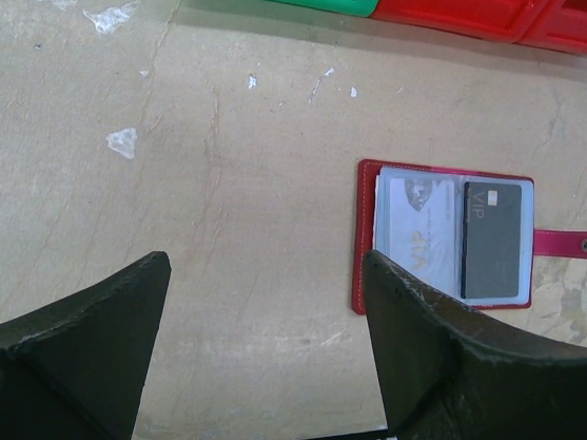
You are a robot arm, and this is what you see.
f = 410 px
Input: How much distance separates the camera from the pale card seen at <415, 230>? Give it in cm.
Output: 28.2 cm
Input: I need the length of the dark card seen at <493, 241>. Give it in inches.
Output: 3.4 in
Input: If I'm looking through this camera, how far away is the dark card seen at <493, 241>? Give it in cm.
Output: 30.4 cm
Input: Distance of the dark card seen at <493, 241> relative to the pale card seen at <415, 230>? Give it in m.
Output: 0.070 m
